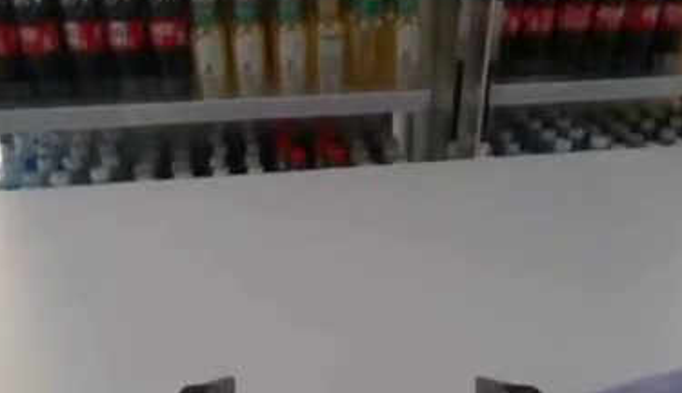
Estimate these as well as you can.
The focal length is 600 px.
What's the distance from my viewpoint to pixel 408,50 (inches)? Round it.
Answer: 44 inches.
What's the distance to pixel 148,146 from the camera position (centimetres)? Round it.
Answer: 128 centimetres.
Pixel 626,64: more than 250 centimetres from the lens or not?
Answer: No.
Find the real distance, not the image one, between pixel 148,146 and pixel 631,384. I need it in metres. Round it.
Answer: 1.12 metres.
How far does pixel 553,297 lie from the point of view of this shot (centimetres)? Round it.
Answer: 44 centimetres.
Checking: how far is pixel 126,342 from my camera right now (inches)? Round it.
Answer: 15 inches.
